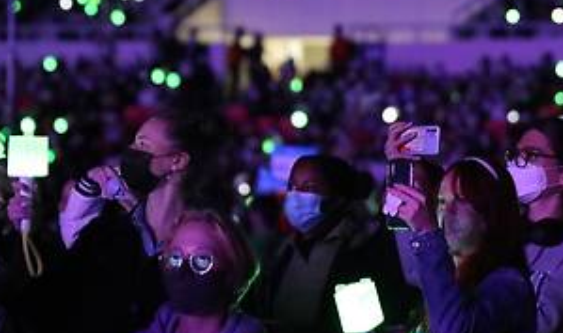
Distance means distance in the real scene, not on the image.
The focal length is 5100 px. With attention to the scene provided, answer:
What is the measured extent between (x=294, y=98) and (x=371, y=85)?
944mm

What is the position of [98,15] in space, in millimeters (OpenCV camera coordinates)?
(-2612, -2155, 73003)

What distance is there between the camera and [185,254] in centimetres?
1309

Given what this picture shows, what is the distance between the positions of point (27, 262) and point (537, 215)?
68.0 inches

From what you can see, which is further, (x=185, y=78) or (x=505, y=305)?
(x=185, y=78)

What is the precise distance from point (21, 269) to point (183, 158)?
0.91 m

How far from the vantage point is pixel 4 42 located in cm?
6826

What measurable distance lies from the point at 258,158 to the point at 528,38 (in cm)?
1343

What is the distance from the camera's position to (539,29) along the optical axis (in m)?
64.1

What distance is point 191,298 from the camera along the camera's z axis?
1296cm

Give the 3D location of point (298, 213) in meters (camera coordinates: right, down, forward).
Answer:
(0.06, 0.16, 17.16)

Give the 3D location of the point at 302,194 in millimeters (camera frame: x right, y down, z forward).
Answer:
(70, 95, 17156)

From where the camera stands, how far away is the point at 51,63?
6360 centimetres

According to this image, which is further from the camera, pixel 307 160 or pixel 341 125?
pixel 341 125

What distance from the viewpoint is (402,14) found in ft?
233

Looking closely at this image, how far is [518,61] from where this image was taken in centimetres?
6255

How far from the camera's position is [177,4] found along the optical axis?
73500mm

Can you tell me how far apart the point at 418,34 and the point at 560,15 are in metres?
3.78

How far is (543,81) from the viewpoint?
58.0 metres

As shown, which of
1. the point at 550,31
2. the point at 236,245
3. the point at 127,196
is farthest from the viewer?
the point at 550,31

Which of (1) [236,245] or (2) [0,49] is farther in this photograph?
(2) [0,49]

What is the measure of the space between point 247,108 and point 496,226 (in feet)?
150

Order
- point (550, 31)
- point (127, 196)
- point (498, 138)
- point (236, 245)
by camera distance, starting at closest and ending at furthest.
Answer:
point (236, 245) → point (127, 196) → point (498, 138) → point (550, 31)
